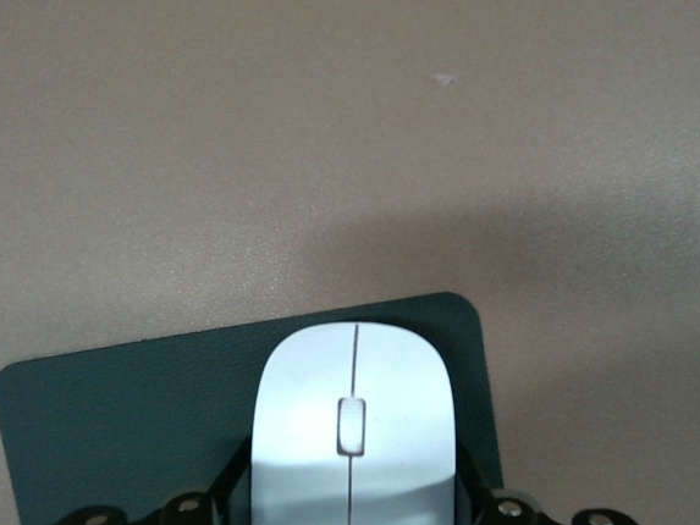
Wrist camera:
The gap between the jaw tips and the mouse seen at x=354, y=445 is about 4 centimetres.
